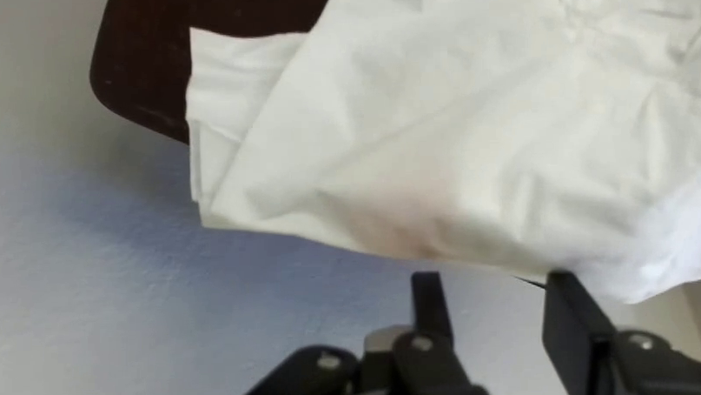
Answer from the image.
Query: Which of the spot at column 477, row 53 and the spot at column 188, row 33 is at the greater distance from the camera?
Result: spot at column 188, row 33
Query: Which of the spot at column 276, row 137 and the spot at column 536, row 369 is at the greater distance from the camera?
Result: spot at column 536, row 369
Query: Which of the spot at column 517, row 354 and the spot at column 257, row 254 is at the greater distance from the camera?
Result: spot at column 517, row 354
